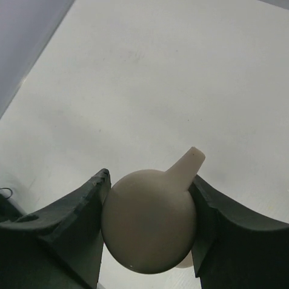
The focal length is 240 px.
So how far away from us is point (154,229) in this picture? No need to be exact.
Depth: 10 cm.
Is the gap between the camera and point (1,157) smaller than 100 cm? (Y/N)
Y
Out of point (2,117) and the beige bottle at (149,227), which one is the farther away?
I think point (2,117).
